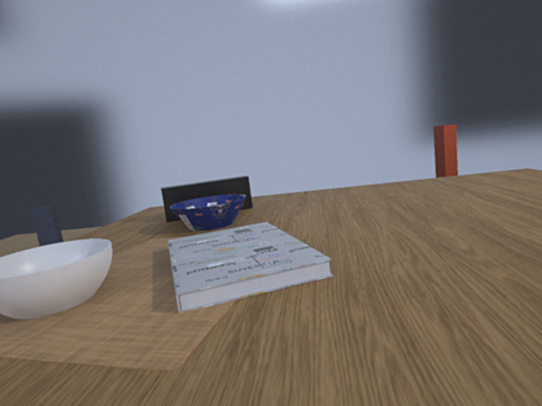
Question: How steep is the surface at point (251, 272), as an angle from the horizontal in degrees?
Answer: 2

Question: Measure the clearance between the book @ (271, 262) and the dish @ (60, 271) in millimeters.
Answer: 55

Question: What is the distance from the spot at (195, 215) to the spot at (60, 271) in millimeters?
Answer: 262

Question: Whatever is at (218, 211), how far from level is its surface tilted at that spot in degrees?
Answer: 59

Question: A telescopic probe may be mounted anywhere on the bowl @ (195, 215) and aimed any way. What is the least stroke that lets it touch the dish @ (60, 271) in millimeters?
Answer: 170

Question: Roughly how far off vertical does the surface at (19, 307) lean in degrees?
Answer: 33

